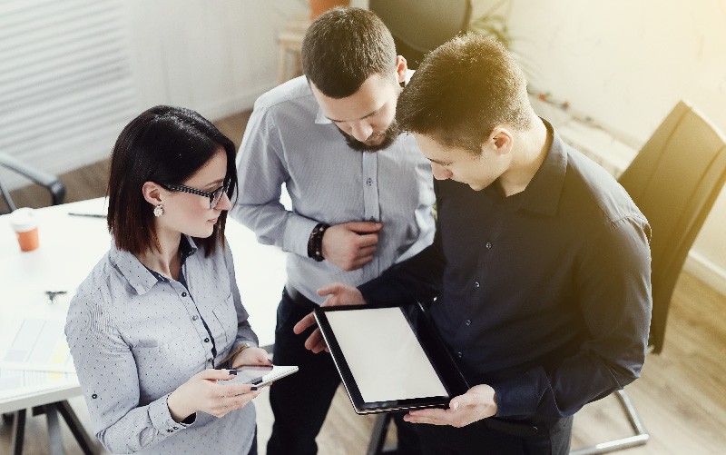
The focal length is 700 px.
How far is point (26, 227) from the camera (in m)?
2.201
